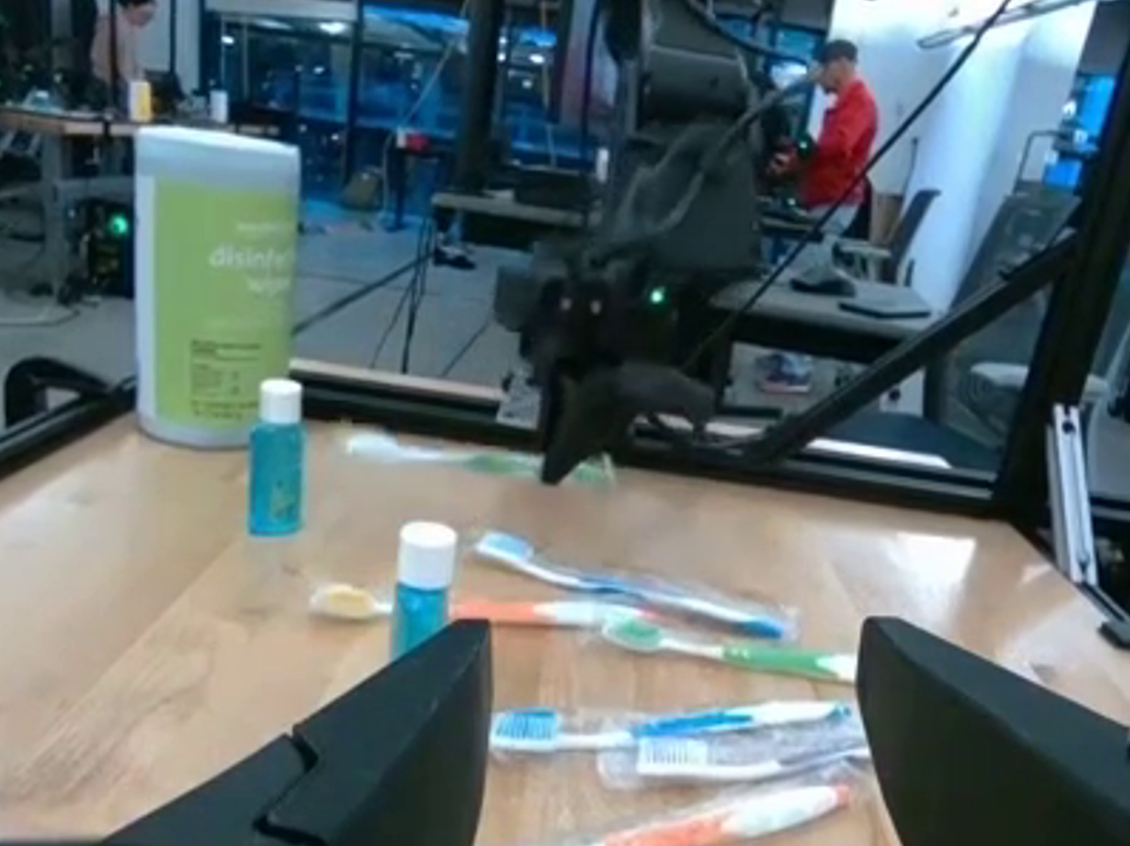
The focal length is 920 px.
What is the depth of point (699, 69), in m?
0.54
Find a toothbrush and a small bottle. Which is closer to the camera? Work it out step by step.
Toothbrush: at (770, 810), depth ≈ 36.9 cm
Small bottle: at (279, 441), depth ≈ 52.8 cm
Compare the depths: 36.9 < 52.8
Closer: toothbrush
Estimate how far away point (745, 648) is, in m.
0.49
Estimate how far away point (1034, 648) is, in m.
0.55
